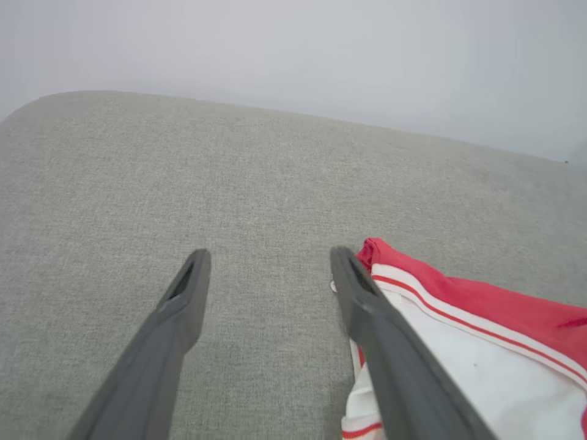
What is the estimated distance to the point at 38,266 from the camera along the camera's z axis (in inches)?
7.90

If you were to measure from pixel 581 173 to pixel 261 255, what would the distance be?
55.3 centimetres

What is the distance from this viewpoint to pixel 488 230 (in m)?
0.310

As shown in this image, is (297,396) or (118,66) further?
(118,66)

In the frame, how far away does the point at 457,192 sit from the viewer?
1.130 feet

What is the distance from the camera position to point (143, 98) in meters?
0.378

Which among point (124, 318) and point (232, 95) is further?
point (232, 95)

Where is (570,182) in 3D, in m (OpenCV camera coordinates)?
(0.397, -0.054, 0.441)

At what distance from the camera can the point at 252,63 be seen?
0.492 m

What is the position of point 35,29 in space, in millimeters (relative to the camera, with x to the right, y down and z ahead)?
(-401, -296, 414)

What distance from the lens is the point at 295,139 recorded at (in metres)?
0.362

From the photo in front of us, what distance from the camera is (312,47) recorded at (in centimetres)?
48.5

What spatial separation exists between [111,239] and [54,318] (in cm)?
6.5

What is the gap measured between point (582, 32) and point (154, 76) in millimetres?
736

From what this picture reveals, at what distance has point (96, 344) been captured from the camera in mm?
176

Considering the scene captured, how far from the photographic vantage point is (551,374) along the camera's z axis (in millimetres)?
197

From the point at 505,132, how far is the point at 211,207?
2.204 ft

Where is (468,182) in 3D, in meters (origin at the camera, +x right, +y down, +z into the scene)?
(0.206, -0.045, 0.367)

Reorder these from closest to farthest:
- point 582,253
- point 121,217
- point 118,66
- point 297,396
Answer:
point 297,396 → point 121,217 → point 582,253 → point 118,66

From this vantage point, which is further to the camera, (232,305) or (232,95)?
(232,95)

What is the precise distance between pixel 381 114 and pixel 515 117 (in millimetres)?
284

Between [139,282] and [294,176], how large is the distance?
0.174 meters

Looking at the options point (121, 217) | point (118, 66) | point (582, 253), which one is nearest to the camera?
point (121, 217)
